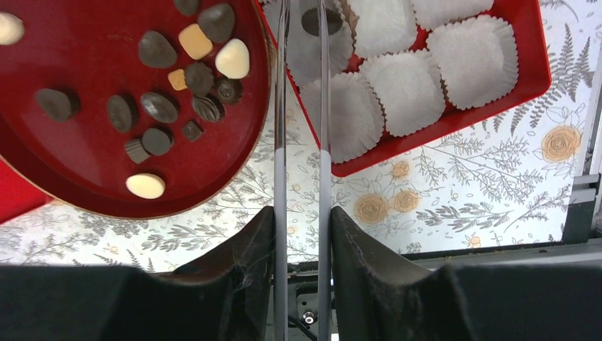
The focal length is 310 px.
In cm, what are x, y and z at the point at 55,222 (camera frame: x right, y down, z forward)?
(-29.9, 5.8, 36.4)

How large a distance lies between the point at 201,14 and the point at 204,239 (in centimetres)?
24.4

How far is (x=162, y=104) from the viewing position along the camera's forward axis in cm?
29.8

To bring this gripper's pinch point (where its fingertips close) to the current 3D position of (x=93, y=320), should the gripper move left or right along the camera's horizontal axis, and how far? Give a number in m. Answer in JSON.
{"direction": "left", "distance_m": 0.020}

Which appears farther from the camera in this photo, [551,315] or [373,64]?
[373,64]

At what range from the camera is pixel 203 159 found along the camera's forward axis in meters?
0.334

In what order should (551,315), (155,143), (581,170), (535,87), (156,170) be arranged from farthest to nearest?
(581,170) → (156,170) → (155,143) → (535,87) → (551,315)

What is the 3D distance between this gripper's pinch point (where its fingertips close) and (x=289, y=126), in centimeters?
19.1

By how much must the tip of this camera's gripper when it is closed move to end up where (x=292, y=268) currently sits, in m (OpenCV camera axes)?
(-0.014, 0.100, 0.237)

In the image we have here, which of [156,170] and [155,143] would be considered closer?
[155,143]

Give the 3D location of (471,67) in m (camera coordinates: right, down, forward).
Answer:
(0.158, -0.100, 0.286)

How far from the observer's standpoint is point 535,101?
31.7 cm

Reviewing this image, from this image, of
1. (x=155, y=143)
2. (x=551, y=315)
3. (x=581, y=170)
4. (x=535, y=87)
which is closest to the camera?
(x=551, y=315)

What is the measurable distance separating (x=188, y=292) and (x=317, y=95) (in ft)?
0.882

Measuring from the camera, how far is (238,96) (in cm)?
30.6

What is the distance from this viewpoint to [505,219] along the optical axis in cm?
36.1

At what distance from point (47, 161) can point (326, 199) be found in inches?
14.04

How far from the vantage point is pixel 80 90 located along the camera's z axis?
311 millimetres

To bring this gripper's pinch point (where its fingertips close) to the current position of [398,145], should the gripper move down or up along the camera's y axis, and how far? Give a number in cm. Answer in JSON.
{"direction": "up", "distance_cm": 4.6}

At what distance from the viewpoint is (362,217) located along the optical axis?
361 mm

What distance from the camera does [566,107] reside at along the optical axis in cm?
31.9

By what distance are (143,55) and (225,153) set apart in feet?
0.393

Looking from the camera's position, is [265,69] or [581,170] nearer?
[265,69]

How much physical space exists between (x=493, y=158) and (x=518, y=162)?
2.9 centimetres

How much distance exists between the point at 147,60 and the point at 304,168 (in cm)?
18.6

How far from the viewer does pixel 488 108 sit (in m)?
0.282

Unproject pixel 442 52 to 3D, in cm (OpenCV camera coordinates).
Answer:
(12.9, -11.2, 28.3)
